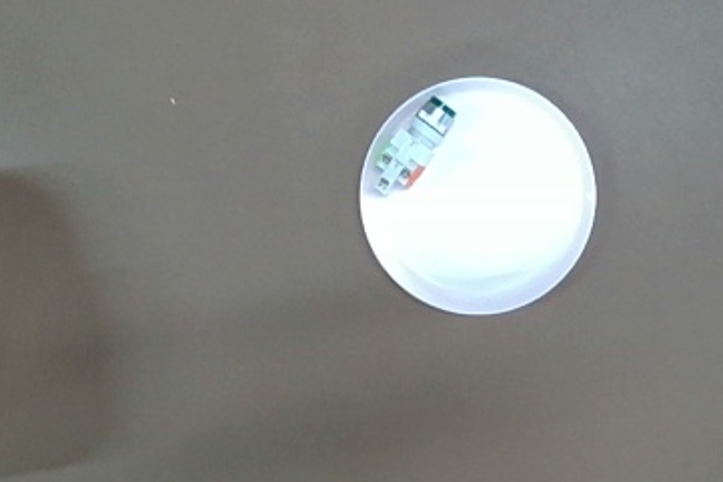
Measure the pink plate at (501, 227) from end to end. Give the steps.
Physical size: about 18.8 cm
Edge pixels: (477, 77), (477, 315)
Size in the image = 315 - 77 = 238 px
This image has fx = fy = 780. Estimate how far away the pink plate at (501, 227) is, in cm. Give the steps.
Depth = focal length * physical size / size in the image = 780 * 18.8 / 238 = 61.6 cm
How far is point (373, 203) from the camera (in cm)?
61.5
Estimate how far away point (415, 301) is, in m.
0.640
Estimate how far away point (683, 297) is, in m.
0.632
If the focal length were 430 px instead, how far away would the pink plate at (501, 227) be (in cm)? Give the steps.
Depth = focal length * physical size / size in the image = 430 * 18.8 / 238 = 34.0 cm
